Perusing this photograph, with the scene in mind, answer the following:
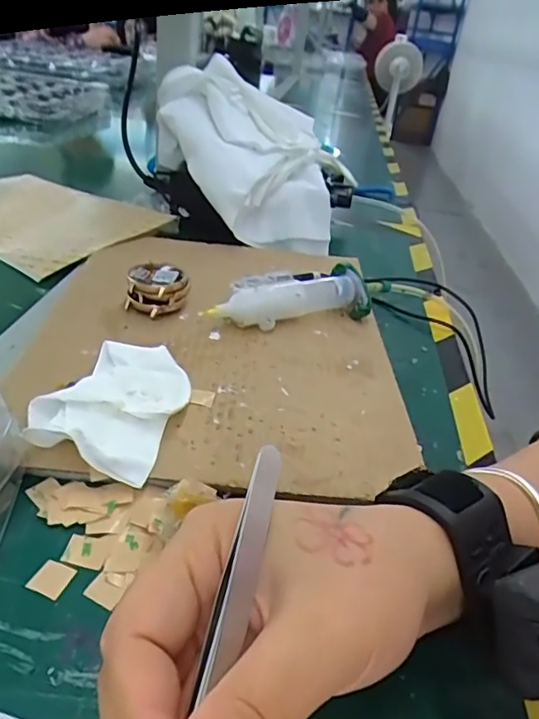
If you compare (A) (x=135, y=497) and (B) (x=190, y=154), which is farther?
(B) (x=190, y=154)

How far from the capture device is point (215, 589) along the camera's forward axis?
0.159 m

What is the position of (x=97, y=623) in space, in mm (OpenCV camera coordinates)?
(-70, 108, 227)

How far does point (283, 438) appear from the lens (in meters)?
0.323

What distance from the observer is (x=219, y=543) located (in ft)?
0.537

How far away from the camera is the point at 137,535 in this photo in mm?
262

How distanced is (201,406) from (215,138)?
350 millimetres

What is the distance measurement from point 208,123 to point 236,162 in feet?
0.194

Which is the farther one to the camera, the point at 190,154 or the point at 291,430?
the point at 190,154

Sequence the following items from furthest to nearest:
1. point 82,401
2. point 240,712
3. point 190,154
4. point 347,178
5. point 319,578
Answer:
point 347,178
point 190,154
point 82,401
point 319,578
point 240,712

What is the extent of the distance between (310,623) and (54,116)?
113.3cm

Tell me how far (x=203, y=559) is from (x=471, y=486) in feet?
0.363

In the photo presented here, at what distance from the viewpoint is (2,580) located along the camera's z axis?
237 millimetres

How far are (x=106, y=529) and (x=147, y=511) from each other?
21 millimetres

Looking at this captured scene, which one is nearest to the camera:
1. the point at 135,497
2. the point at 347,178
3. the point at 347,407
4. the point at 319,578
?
the point at 319,578

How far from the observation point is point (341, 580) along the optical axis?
0.520 feet

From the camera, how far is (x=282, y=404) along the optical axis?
0.346 m

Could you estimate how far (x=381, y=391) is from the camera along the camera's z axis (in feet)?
1.232

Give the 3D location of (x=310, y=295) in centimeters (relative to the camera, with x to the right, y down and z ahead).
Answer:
(3.3, -5.1, 44.2)

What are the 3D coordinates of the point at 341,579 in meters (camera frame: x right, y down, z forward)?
(0.021, 0.063, 0.159)

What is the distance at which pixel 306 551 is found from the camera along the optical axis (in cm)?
16.5

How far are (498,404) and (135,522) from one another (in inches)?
64.05

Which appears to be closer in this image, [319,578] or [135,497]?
[319,578]
